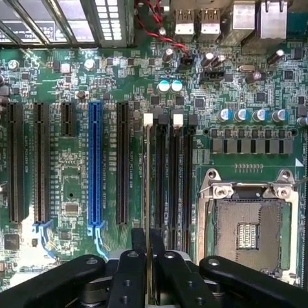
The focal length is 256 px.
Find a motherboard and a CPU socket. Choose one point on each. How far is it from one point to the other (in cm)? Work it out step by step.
Motherboard: pixel (75, 96), depth ≈ 19.4 cm
CPU socket: pixel (250, 226), depth ≈ 19.3 cm
Offset in the image plane ≈ 16.6 cm
Depth offset = 19.4 - 19.3 = 0.1 cm
Straight-line distance = √(offset in the image plane² + depth offset²) = √(16.6² + 0.1²) = 16.6 cm
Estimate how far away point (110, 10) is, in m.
0.139
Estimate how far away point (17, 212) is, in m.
0.189
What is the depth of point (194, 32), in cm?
17.6
